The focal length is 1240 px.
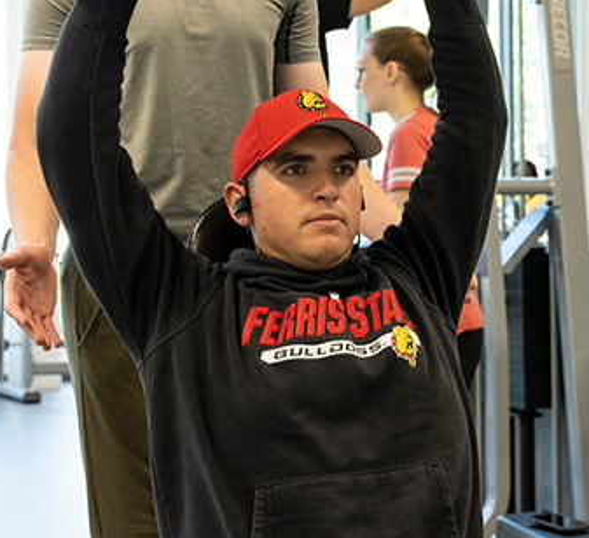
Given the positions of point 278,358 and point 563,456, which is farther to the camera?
point 563,456

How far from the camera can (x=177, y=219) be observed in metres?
1.69

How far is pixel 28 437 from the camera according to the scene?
5507 mm

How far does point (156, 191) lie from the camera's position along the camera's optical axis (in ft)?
5.55

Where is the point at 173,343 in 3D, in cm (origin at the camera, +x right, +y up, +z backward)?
(-14, -8, -144)

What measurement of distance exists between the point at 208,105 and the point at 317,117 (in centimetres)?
24

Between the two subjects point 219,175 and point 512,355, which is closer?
point 219,175

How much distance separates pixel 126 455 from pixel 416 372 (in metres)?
0.47

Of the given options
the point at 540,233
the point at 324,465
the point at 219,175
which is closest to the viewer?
the point at 324,465

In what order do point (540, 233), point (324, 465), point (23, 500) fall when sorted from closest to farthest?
point (324, 465) → point (540, 233) → point (23, 500)

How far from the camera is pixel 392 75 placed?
3214 millimetres

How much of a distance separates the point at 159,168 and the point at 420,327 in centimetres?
43

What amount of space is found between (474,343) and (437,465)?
169 cm

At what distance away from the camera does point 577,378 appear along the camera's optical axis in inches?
128

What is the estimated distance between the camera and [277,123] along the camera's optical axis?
4.91 feet

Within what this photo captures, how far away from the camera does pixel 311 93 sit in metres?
1.52

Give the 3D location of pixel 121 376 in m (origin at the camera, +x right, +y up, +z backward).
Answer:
(-0.23, -0.14, -1.69)

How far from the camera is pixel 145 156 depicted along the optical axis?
1672mm

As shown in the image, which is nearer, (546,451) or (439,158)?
(439,158)

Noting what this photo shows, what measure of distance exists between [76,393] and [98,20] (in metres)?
0.60

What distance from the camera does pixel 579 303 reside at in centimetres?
326

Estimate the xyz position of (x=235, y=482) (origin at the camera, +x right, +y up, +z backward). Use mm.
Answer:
(-64, -233, -1373)

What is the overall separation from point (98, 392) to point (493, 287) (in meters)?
1.73
